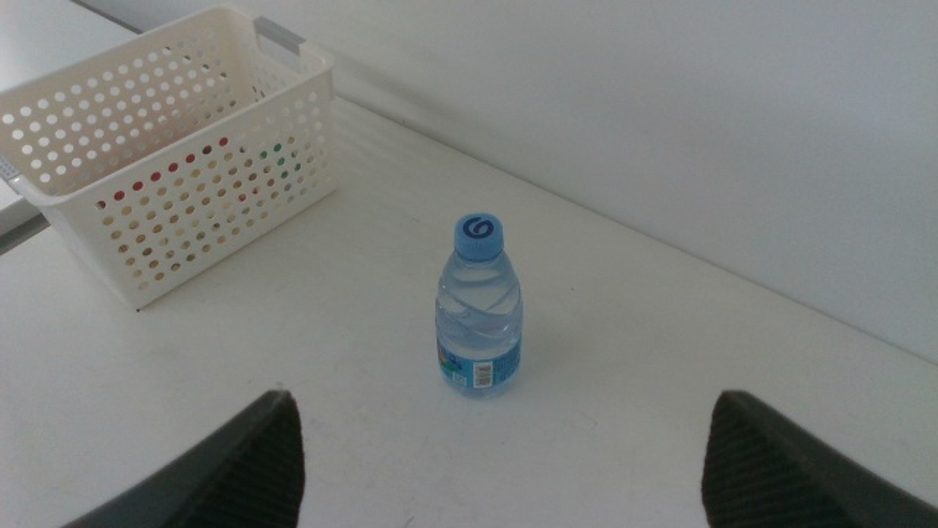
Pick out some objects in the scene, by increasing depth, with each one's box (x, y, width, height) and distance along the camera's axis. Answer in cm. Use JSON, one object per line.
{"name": "clear plastic water bottle", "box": [435, 213, 88, 184], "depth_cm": 43.9}
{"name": "white plastic basket", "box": [0, 7, 336, 301], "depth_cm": 50.0}

